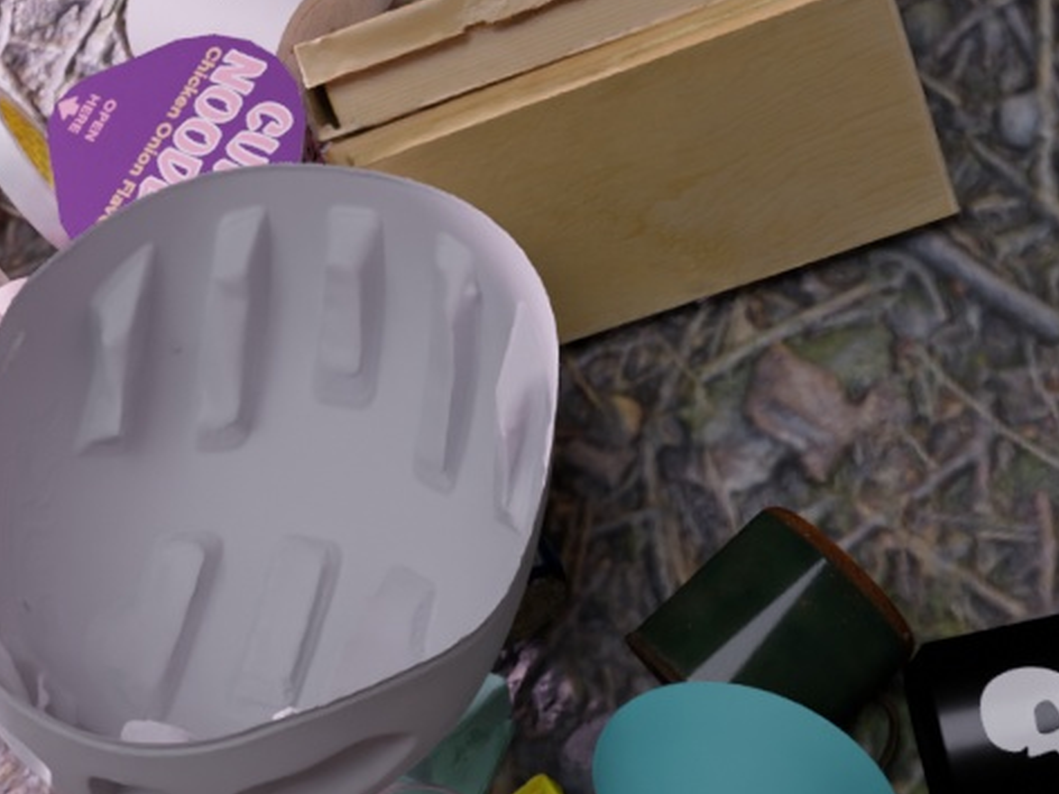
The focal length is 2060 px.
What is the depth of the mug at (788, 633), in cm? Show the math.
Edges: (699, 567), (859, 728)
Real size ≈ 8.9 cm
Apparent size = √((859 - 699)² + (728 - 567)²) = 227 px
Depth = focal length · real size / apparent size = 2060 · 8.9 / 227 = 80.8 cm
